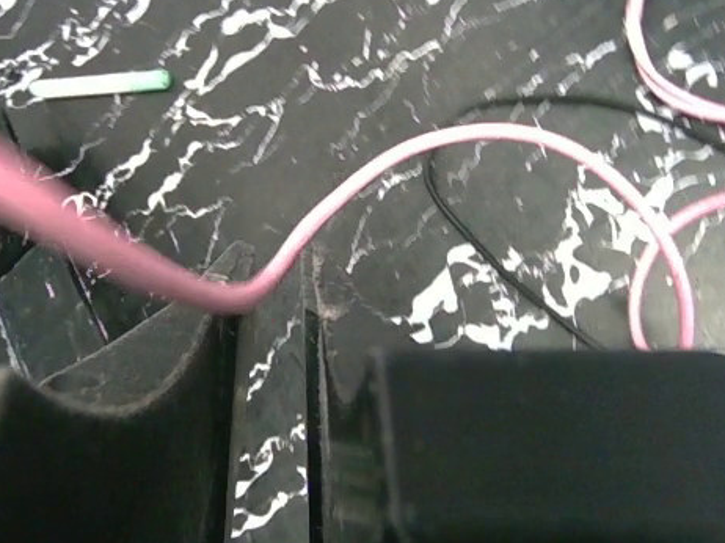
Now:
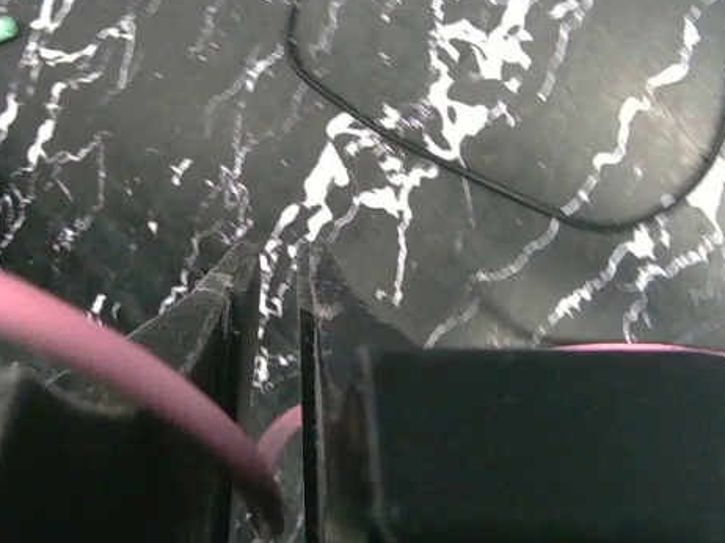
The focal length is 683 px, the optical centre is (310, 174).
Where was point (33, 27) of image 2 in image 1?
[186, 86]
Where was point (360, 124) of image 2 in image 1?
[480, 259]
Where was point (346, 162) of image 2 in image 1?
[458, 291]
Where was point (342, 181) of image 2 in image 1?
[451, 308]
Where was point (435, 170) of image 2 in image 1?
[546, 322]
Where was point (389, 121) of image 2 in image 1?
[511, 264]
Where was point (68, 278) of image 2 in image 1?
hidden
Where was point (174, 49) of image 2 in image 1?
[316, 141]
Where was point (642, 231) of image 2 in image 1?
out of view
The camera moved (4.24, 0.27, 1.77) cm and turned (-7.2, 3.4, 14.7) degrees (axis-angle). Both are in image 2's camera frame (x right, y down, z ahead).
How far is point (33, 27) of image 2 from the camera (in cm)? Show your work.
Same point in image 1: (186, 86)
Lens distortion: small
Corrected for the turn = (186, 86) rotated by (7.2, -3.4, -14.7) degrees = (111, 37)
Parallax in x = 111 - 33 = 78 px
Pixels from centre = 111 - 310 = -199 px
Depth = (focal length * move right - pixels from centre * move ahead) / parallax = (683 * 4.24 - (-199) * 1.77) / 78 = (2895.92 - (-352.23)) / 78 = 3248.15 / 78 = 41.6 cm
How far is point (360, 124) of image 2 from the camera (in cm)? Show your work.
Same point in image 1: (480, 259)
Lens distortion: small
Corrected for the turn = (480, 259) rotated by (7.2, -3.4, -14.7) degrees = (442, 133)
Parallax in x = 442 - 360 = 82 px
Pixels from centre = 442 - 310 = 132 px
Depth = (focal length * move right - pixels from centre * move ahead) / parallax = (683 * 4.24 - 132 * 1.77) / 82 = (2895.92 - 233.64) / 82 = 2662.28 / 82 = 32.5 cm
